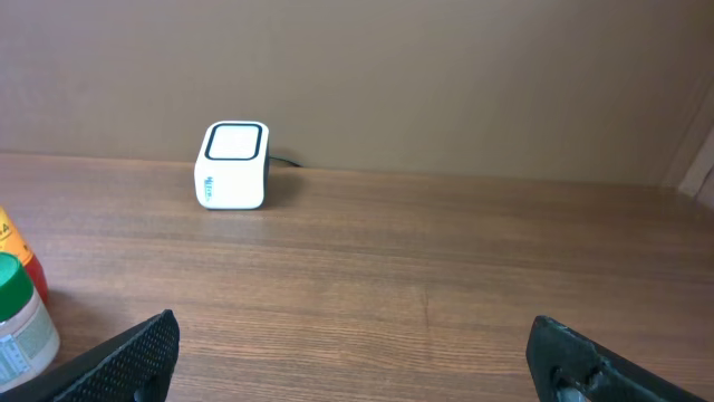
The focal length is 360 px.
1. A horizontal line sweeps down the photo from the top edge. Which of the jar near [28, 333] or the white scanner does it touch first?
The white scanner
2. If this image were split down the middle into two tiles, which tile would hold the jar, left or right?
Left
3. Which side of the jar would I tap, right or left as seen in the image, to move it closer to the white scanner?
Left
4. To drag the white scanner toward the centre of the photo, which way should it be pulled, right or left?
Right
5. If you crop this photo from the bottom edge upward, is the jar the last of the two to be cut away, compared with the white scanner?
No
